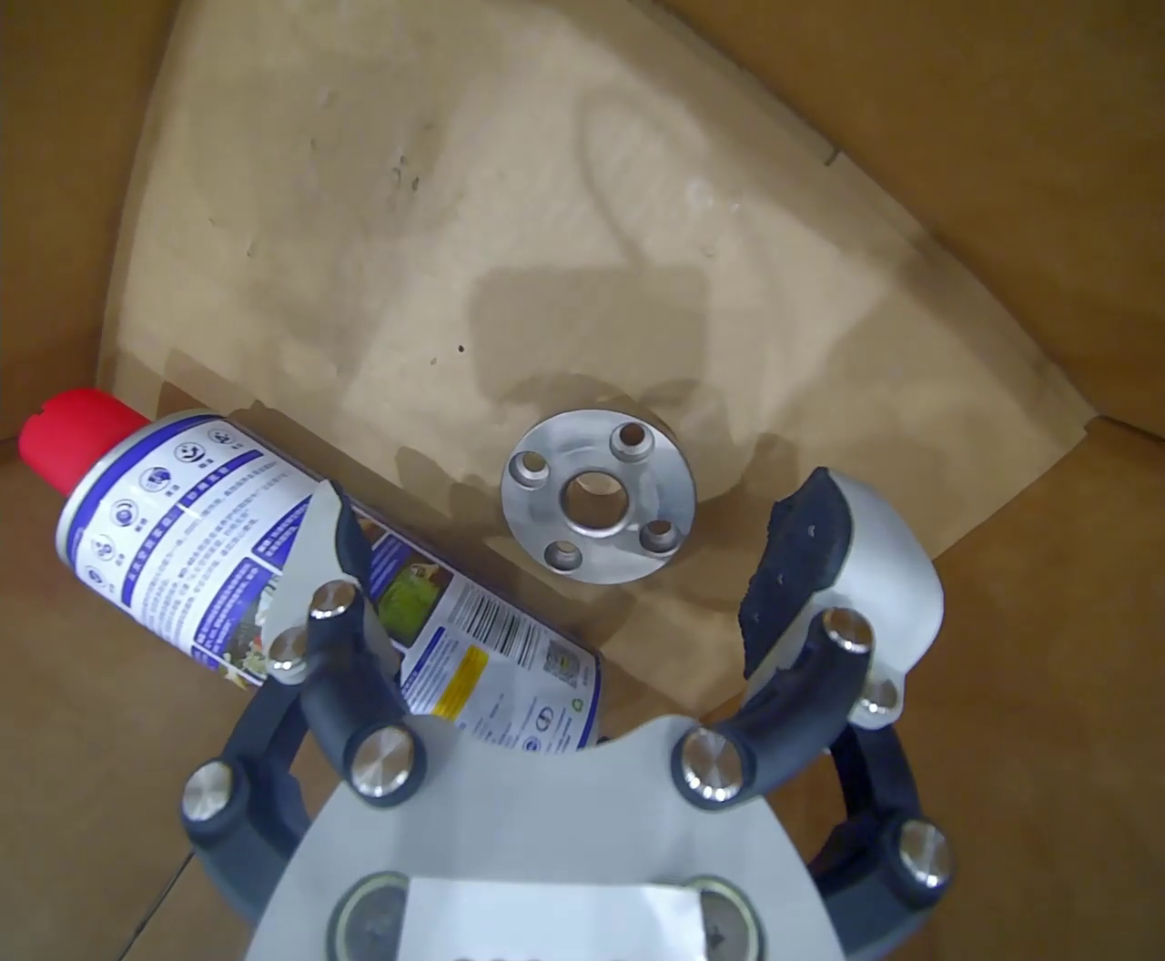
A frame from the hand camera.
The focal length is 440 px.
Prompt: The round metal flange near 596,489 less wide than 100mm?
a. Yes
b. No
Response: a

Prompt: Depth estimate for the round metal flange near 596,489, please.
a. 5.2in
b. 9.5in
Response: a

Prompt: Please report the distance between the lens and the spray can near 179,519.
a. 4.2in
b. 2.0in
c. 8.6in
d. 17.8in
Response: a

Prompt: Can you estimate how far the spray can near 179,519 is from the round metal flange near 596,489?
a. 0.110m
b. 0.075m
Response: a

